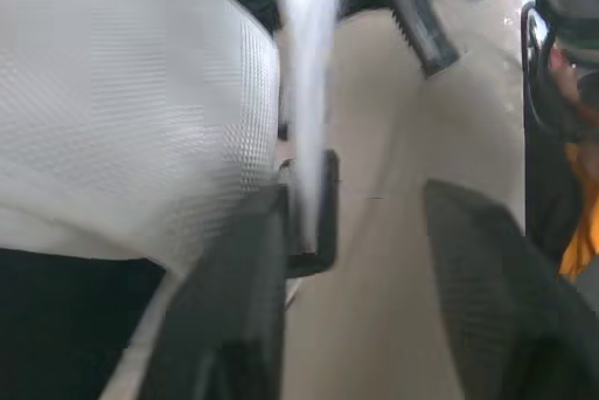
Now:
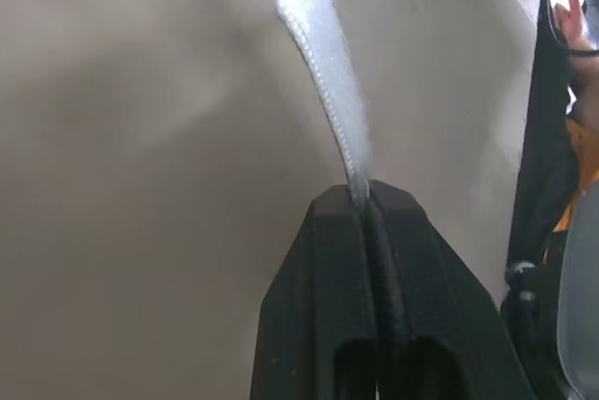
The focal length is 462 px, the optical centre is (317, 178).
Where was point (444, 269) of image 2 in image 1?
on the gripper
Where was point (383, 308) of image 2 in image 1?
on the gripper
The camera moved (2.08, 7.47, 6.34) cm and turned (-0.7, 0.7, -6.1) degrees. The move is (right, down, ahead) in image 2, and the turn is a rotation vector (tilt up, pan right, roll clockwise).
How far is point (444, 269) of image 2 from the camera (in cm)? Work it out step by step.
Same point in image 1: it moves with the camera, so can't triangulate
Depth by eye ≈ 6.6 cm
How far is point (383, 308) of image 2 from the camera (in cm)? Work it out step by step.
Same point in image 1: it moves with the camera, so can't triangulate
Depth by eye ≈ 6.5 cm
